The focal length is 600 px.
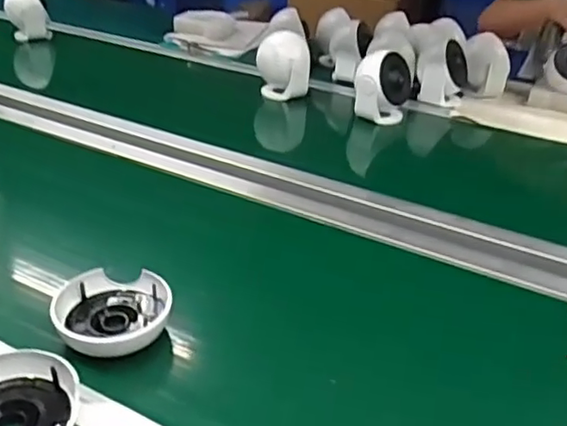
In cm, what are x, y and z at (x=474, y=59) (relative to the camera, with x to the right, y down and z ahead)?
(40.1, -32.1, 125.9)

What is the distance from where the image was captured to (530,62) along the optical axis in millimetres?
1526

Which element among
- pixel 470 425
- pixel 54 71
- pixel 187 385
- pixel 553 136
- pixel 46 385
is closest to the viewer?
pixel 46 385

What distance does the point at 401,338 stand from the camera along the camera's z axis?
36.47 inches

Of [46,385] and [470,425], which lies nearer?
[46,385]

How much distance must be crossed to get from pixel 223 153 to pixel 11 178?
514mm

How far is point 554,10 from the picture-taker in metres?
1.249

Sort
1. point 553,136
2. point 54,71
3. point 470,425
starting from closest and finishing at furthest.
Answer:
1. point 470,425
2. point 553,136
3. point 54,71

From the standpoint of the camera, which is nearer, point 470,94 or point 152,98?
point 470,94

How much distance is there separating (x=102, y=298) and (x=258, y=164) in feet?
1.541

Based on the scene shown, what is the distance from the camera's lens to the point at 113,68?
1.581 m

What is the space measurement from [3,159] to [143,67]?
17.89 inches

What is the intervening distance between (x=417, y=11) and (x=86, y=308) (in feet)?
7.294

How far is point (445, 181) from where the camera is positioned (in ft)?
4.512

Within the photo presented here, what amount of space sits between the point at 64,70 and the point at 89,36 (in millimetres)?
145

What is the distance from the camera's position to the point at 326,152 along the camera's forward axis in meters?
1.430

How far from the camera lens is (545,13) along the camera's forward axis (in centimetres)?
127.1

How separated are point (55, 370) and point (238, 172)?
591 millimetres

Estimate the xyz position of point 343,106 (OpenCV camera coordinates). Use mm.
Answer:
(137, -243, 1370)

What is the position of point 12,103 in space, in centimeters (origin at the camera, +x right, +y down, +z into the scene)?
(-53.8, -21.8, 118.9)

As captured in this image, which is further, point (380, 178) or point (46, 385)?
point (380, 178)

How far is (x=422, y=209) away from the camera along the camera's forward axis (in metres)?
0.896

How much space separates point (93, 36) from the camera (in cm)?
150.5
